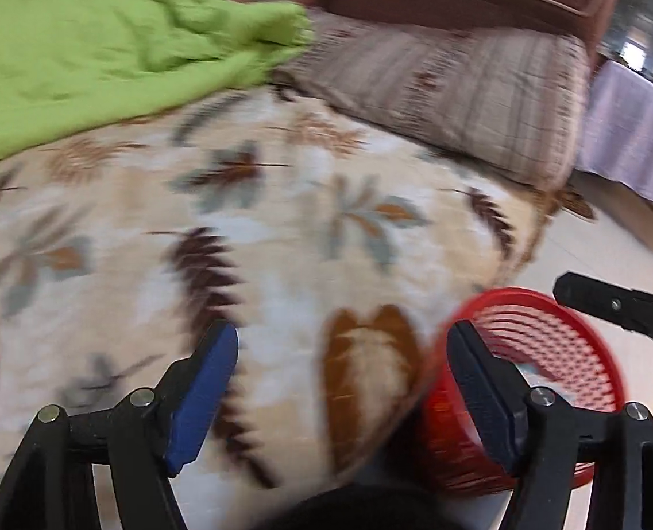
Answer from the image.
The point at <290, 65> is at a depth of 24.5 inches.
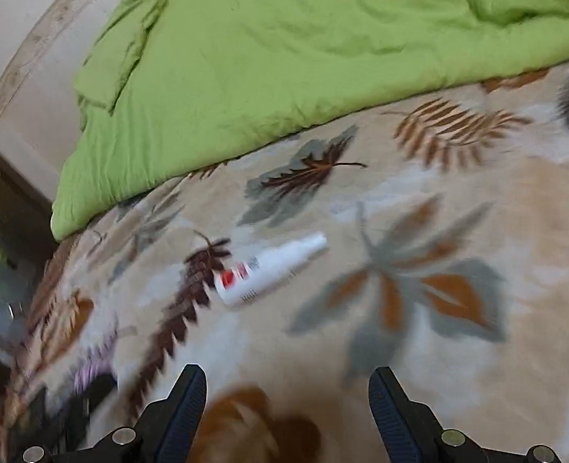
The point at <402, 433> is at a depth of 2.7 inches.
